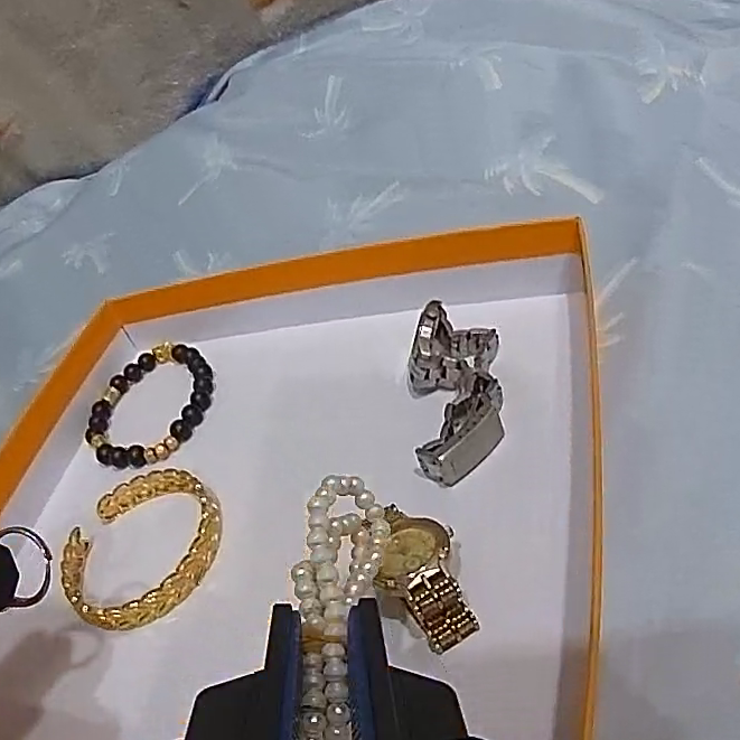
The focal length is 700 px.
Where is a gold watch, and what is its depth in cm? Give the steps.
Location: (411, 574)
Endpoints: (399, 510), (442, 653)
Size in pixels = sqrt((442 - 399)^2 + (653 - 510)^2) = 149 px
True size ≈ 3.8 cm
Distance from the camera = focal length * true size / size in pixels = 700 * 3.8 / 149 = 17.9 cm
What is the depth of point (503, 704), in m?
0.15
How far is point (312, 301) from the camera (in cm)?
26.9
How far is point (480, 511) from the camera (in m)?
0.19
